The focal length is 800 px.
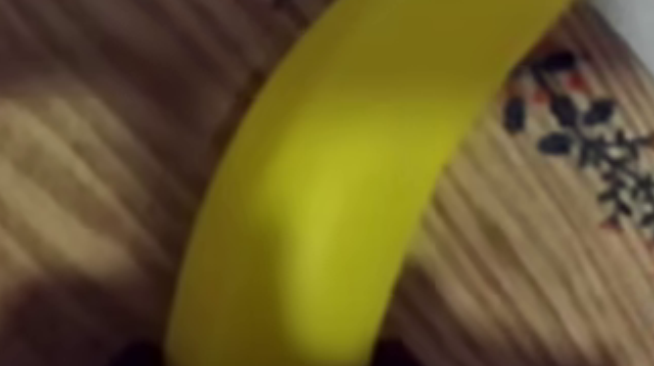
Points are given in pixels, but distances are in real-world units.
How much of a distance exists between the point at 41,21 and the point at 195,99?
0.03 m

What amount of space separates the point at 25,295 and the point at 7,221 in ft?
0.04

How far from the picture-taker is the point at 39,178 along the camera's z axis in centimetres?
13.6

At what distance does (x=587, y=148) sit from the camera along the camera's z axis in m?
0.15

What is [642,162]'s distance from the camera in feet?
0.50

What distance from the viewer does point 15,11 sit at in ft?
0.44

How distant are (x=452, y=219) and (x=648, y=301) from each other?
46 millimetres

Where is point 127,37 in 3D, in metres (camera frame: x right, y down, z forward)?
(-0.036, -0.026, 0.139)

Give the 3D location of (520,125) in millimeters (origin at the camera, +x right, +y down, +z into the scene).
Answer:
(37, -11, 149)

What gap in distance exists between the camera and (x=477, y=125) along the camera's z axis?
14.8 centimetres

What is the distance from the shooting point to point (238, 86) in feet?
0.47

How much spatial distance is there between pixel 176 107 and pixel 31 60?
1.11 inches

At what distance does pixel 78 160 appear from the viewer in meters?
0.14

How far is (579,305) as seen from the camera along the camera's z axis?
15.2 cm

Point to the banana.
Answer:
(362, 185)
